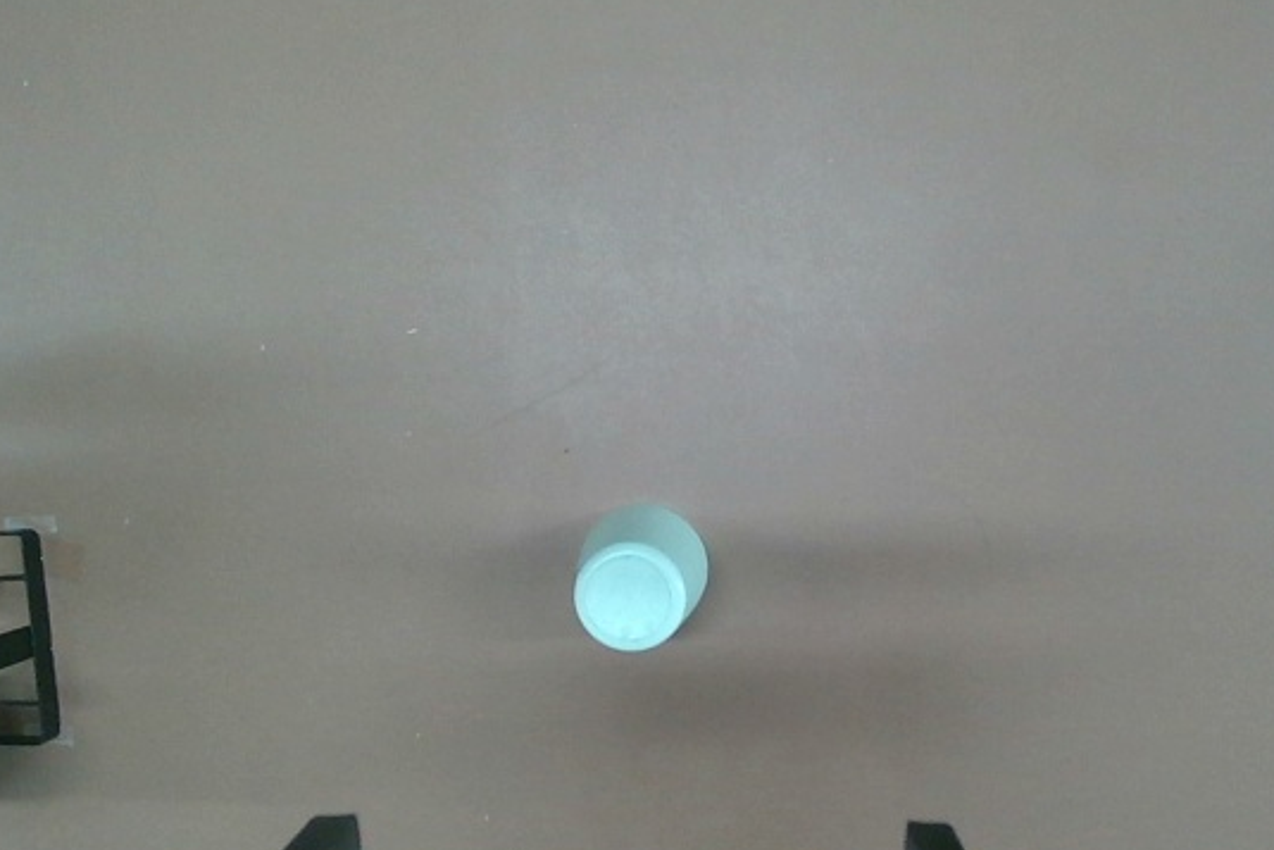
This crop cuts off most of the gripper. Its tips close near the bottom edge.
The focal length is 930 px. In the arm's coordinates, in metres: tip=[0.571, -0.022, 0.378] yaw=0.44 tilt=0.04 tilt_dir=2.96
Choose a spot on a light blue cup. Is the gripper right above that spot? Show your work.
Light blue cup: at (641, 577)
Where the gripper would land: (698, 555)
Error right in the image ~ -0.026 m
Error up in the image ~ -0.002 m
Image right, in the arm's axes = (cos(yaw), sin(yaw)) = (cos(0.44), sin(0.44)) = (0.905, 0.426)
Image up, in the arm's axes = (-sin(yaw), cos(yaw)) = (-0.426, 0.905)
Move = error right * image right + error up * image up = -0.026 * (0.905, 0.426) + (-0.002) * (-0.426, 0.905) = (-0.023, -0.013) m
New position = tip + move = (0.571, -0.022) + (-0.023, -0.013) = (0.548, -0.035) m
Length of the move = sqrt((-0.023)**2 + (-0.013)**2) = 0.026 m
Lined up (within 0.02 m)? 0.026 >= 0.02, so no
